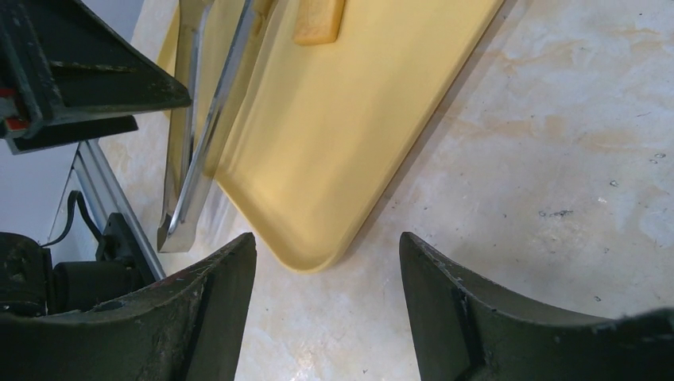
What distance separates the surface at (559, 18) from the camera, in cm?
approximately 14.4 cm
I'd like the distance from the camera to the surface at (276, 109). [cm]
approximately 24.7 cm
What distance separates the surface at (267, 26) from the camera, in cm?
approximately 26.3 cm
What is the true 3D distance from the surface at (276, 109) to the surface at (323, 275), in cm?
approximately 12.1 cm
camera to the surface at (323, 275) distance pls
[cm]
approximately 20.8 cm
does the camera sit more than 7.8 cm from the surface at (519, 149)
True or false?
true
